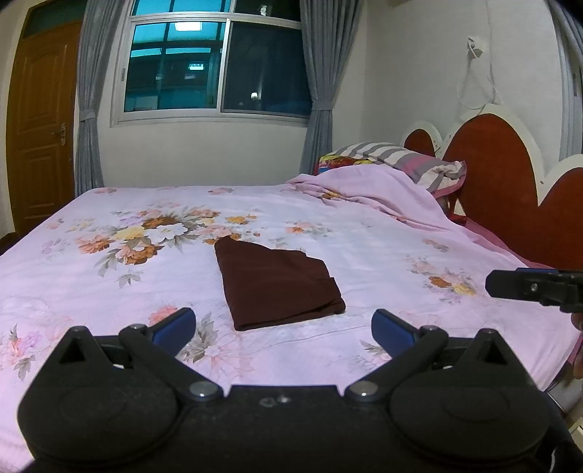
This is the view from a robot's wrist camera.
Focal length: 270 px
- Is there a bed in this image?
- Yes.
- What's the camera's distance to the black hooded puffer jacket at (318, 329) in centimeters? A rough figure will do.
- This photo doesn't show any black hooded puffer jacket.
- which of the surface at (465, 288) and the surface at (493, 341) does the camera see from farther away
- The surface at (465, 288).
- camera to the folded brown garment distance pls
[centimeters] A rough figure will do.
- ~52 cm.
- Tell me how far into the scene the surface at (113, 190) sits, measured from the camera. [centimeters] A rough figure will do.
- ~115 cm.
